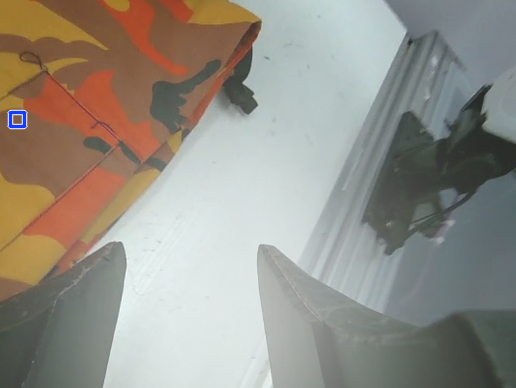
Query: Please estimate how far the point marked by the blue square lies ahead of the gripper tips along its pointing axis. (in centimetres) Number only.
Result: 12.3
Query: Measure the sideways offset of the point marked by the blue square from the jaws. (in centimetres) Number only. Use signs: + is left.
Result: 11.9
